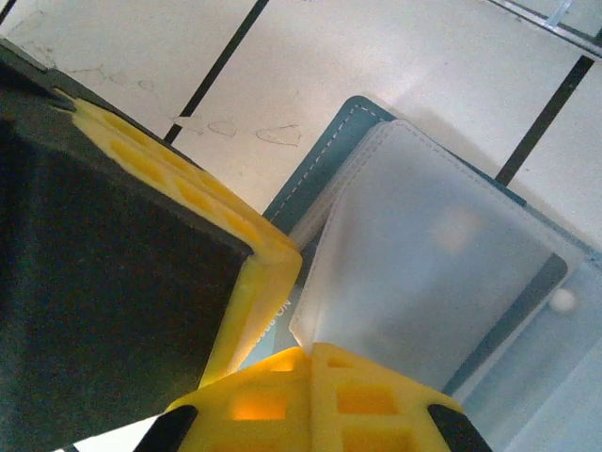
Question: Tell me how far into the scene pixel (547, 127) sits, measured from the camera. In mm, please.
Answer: 106 millimeters.

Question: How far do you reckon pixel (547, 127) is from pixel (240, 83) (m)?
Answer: 0.097 meters.

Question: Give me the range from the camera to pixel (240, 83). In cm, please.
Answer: 12.8 centimeters.

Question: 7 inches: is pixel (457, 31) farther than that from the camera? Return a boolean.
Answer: False

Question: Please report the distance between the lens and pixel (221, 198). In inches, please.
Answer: 3.4 inches.

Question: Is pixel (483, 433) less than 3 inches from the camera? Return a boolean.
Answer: False

